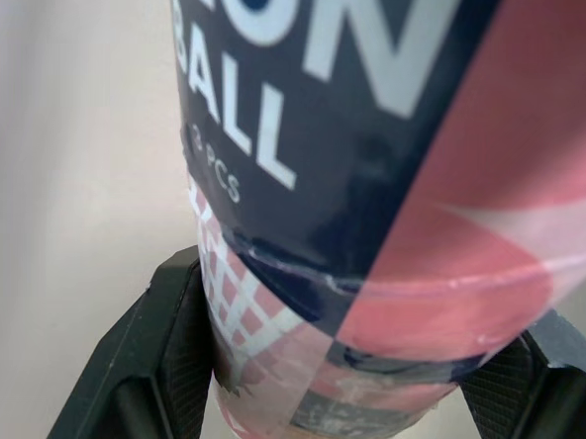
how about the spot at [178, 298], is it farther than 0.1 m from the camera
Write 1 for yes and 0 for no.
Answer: 0
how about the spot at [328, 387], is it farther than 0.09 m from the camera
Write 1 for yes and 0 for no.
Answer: 0
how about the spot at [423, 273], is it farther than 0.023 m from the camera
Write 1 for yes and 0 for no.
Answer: 1
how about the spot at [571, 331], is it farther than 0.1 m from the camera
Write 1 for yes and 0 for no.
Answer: 0
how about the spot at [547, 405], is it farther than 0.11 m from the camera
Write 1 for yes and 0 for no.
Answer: 0
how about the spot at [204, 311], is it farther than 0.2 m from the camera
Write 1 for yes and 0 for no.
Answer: 0
